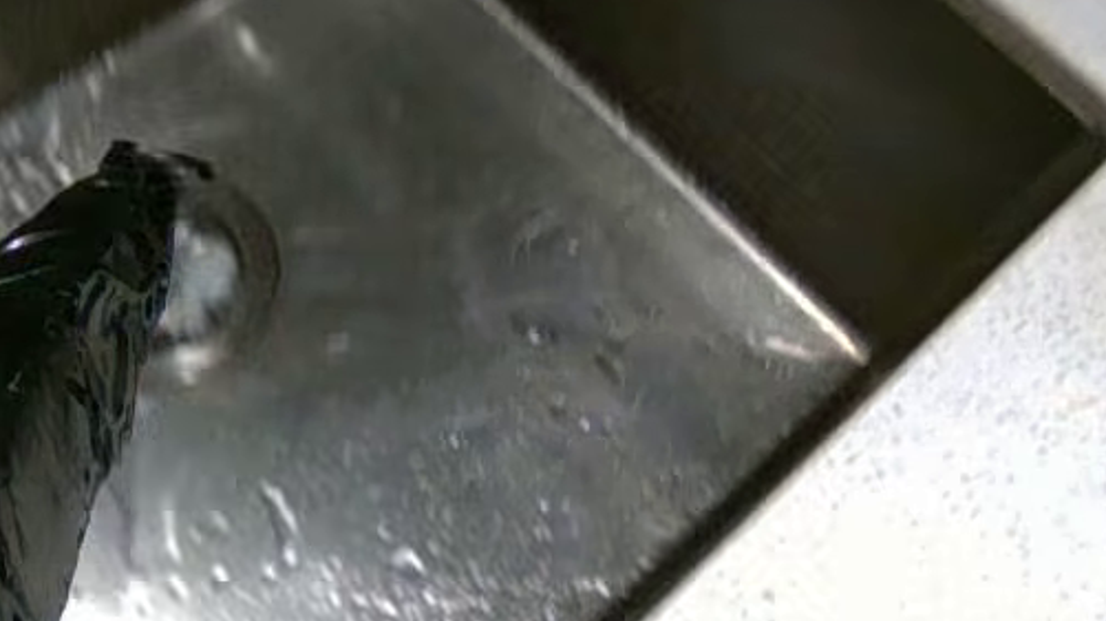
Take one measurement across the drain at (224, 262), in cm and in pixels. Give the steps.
True size ≈ 9.0 cm
Edge pixels: (205, 372), (237, 192)
Apparent size = √((237 − 205)² + (372 − 192)²) = 183 px
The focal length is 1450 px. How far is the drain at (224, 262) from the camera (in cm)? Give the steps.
Depth = focal length × true size / apparent size = 1450 × 9.0 / 183 = 71.3 cm
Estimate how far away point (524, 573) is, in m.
0.65
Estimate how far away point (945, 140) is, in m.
0.59
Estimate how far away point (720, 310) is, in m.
0.71
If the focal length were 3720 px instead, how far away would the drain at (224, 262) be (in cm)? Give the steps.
Depth = focal length × true size / apparent size = 3720 × 9.0 / 183 = 183.0 cm
